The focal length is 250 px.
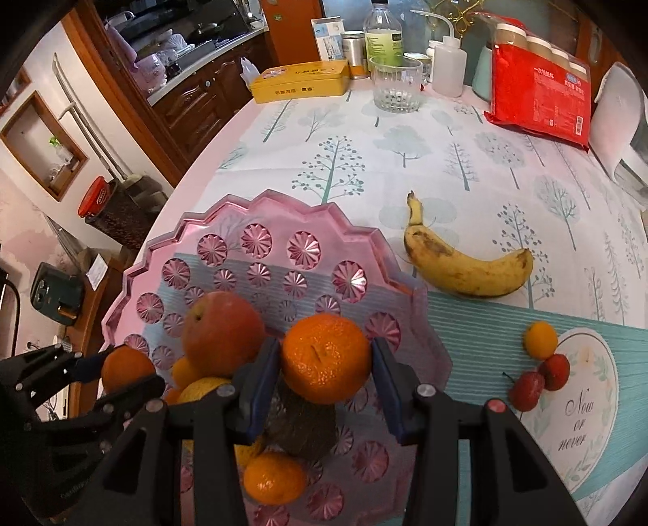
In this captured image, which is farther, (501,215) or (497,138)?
(497,138)

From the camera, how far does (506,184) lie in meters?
0.24

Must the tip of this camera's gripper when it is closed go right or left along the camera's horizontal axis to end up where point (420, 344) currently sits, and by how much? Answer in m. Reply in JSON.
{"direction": "right", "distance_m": 0.053}

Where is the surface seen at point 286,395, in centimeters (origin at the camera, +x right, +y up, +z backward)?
(-2.3, -7.0, -13.5)

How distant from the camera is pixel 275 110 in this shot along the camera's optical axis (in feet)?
1.22

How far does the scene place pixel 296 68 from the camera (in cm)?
36.1

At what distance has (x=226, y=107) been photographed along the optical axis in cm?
116.2

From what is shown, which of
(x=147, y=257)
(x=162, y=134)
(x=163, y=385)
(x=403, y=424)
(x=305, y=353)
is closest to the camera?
(x=403, y=424)

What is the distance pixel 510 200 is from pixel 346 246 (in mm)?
232

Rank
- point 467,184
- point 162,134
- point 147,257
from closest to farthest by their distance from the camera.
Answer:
point 147,257, point 467,184, point 162,134

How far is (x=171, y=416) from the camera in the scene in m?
0.06

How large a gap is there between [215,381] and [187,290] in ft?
0.33

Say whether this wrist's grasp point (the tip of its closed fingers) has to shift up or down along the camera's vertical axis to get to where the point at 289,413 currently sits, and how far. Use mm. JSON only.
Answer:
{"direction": "down", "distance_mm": 44}

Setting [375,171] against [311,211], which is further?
[375,171]

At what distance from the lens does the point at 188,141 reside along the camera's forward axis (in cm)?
100.1

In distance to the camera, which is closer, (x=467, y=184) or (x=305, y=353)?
(x=305, y=353)

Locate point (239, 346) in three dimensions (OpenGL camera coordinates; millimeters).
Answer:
(-59, -47, -159)

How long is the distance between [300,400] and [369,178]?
237mm

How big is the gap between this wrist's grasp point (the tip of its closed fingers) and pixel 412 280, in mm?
62

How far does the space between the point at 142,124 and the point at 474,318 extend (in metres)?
1.19

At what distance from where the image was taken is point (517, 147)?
0.26m

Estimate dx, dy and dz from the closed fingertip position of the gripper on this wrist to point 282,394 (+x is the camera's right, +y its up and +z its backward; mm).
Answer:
(-27, -33, -6)

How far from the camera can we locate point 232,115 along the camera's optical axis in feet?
4.04

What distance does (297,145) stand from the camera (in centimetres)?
30.9

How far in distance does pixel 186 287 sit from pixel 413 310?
0.19m

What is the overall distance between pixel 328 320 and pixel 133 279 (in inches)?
7.59

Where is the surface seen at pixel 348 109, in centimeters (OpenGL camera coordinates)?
(3.8, 27.7, -33.7)
